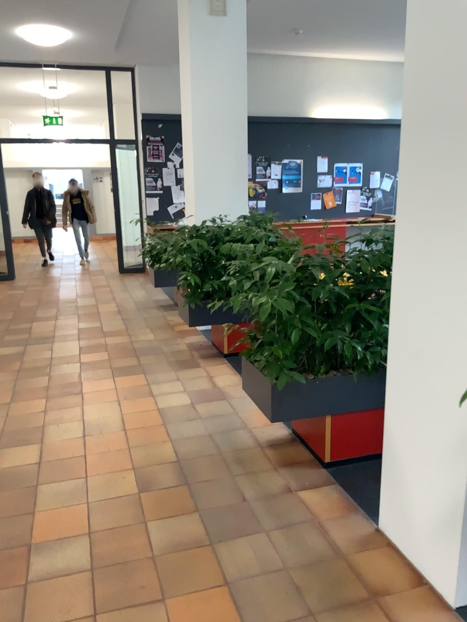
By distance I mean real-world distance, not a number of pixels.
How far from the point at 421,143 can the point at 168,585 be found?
1.90 metres

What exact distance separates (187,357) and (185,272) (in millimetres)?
761

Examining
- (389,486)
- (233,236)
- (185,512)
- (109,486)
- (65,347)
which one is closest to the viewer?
(389,486)

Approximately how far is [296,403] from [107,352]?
254 cm

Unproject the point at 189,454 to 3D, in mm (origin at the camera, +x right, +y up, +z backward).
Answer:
(-247, -869, -2998)

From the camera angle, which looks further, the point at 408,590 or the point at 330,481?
the point at 330,481

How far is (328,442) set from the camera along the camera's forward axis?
9.48ft

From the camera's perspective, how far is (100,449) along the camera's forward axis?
3.06 metres

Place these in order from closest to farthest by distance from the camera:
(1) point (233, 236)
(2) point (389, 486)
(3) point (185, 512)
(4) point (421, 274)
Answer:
(4) point (421, 274), (2) point (389, 486), (3) point (185, 512), (1) point (233, 236)

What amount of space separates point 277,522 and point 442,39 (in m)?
2.04

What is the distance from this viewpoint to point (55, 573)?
2.08m

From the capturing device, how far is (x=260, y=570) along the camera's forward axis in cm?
207

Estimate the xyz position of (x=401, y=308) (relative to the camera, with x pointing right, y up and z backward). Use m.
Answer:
(0.65, -0.02, -2.01)

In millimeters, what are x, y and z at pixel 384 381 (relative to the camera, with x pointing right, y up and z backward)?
(675, -344, -2307)

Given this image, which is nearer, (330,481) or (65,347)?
(330,481)

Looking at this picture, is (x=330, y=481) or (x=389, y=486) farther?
(x=330, y=481)

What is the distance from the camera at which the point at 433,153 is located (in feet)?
5.83

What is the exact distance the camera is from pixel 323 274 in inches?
106

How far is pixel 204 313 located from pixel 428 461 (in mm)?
3013

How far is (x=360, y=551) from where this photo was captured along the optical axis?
2.18 metres

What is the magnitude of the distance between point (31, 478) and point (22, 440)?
510 mm

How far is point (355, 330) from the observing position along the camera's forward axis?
2.83m

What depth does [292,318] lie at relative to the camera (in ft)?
8.43
